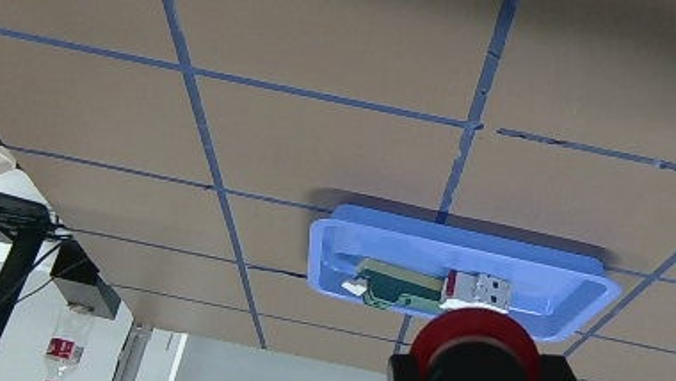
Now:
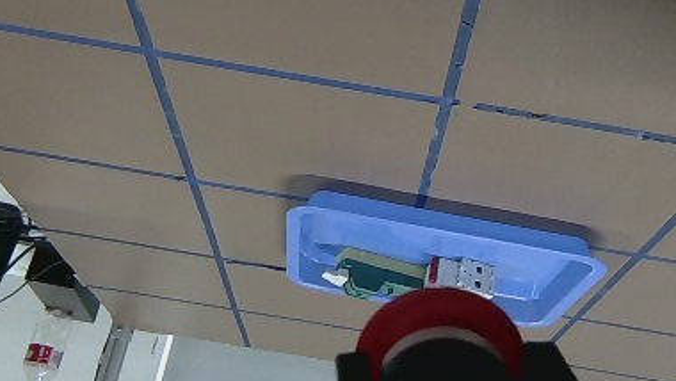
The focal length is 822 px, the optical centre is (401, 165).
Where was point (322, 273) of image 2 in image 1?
[342, 282]
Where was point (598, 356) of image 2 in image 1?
[610, 372]
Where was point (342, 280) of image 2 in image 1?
[361, 290]
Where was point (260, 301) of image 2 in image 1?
[279, 306]
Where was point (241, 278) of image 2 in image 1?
[261, 283]
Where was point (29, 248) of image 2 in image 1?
[55, 246]
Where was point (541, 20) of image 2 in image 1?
[565, 54]
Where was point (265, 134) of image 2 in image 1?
[293, 149]
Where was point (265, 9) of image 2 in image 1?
[301, 35]
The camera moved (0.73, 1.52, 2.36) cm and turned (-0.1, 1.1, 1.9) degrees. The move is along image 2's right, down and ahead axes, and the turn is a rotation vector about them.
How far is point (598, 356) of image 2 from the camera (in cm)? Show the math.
Same point in image 1: (610, 372)
Lens distortion: small
With the camera's turn undone = (610, 372) rotated by (0.1, -1.1, -1.9) degrees = (600, 363)
Disparity in y = 363 − 356 = 7 px, too small to triangulate
Depth ≈ 124.6 cm
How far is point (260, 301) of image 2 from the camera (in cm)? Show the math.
Same point in image 1: (279, 306)
Lens distortion: small
With the camera's turn undone = (279, 306) rotated by (0.1, -1.1, -1.9) degrees = (268, 309)
Disparity in x = 268 − 260 = 8 px, too small to triangulate
Depth ≈ 123.3 cm
